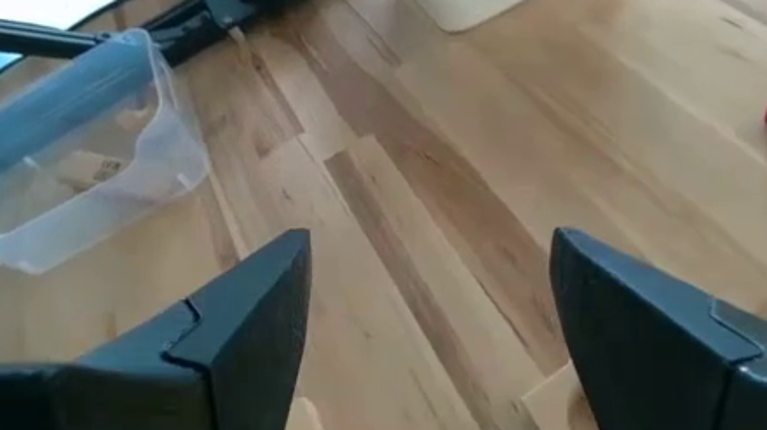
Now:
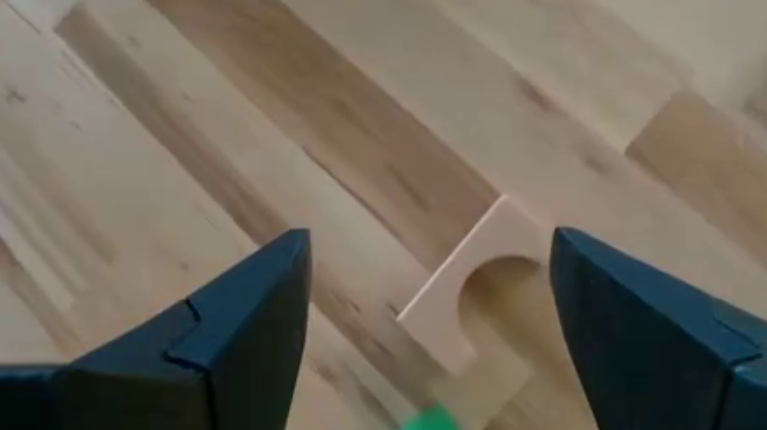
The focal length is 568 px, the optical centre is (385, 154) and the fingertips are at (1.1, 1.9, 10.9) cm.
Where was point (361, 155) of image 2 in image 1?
[514, 287]
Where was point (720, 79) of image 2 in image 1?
out of view
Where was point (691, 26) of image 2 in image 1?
out of view
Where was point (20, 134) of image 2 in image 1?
[281, 219]
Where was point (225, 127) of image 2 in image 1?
[421, 247]
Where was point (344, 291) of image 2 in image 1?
[481, 384]
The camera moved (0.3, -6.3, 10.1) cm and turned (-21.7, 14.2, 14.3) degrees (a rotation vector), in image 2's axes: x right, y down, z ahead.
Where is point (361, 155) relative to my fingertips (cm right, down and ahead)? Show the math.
Same point in image 1: (514, 287)
Lens distortion: small
Corrected for the turn = (514, 287) rotated by (21.7, -14.2, -14.3) degrees = (371, 52)
Disparity in y = 52 − 155 = -103 px
Pixels from centre = 52 − 154 = -102 px
Depth = (focal length × move down − pixels from centre × move ahead) ÷ disparity = (568 × (-6.3) − (-102) × 10.1) ÷ (-103) = (-3578.4 − (-1030.2)) ÷ (-103) = -2548.2 ÷ (-103) = 24.7 cm
Right of the camera = (x − centre x) × depth ÷ focal length = (361 − 385) × 24.7 ÷ 568 = -1.0 cm
Down from the camera = (y − centre y) × depth ÷ focal length = (155 − 154) × 24.7 ÷ 568 = 0.0 cm
Offset = (right, down, depth) − fingertips = (-1.0, 0.0, 24.7) − (1.1, 1.9, 10.9) = (-2.1, -1.9, 13.8) cm
Between the fingers? no
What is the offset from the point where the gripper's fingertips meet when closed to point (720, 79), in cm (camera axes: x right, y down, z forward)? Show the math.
Same point in image 1: out of view, so can't triangulate
Estimated depth ≈ 22.8 cm
Right of the camera ≈ 13.6 cm
Down from the camera ≈ -3.0 cm
Offset = (right, down, depth) − fingertips = (13.6, -3.0, 22.8) − (1.1, 1.9, 10.9) = (12.5, -4.9, 11.9) cm
Between the fingers? no
